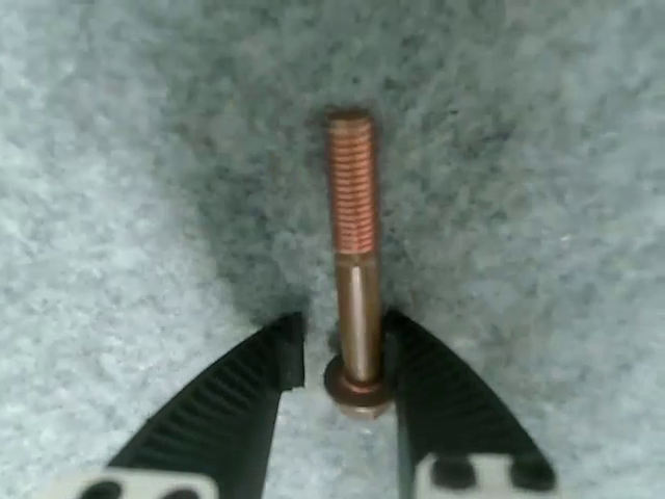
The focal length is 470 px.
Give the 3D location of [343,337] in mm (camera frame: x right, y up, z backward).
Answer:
(3, -20, -106)

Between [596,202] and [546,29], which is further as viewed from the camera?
[596,202]

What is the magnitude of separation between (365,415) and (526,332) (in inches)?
1.94

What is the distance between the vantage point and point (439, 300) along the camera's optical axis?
0.383ft

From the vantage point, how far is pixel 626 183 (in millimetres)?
101

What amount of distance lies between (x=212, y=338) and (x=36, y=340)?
1.69 inches

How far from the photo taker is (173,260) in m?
0.105

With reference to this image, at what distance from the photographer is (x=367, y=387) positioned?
0.109 metres

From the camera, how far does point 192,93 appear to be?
85mm

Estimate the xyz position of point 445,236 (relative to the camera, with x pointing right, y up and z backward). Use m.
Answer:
(0.026, 0.003, -0.106)

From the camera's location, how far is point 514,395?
0.141m

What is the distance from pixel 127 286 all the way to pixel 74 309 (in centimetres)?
1.5

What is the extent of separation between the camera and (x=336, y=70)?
84 mm

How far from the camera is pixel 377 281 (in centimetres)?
9.8

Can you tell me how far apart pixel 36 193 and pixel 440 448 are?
9.1 centimetres

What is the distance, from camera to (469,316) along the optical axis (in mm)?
121

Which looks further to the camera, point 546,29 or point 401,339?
point 401,339

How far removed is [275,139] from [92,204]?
0.132ft

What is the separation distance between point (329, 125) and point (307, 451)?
111 mm

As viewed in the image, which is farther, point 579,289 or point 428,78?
point 579,289

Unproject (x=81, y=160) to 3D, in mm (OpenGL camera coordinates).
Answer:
(-48, 17, -91)
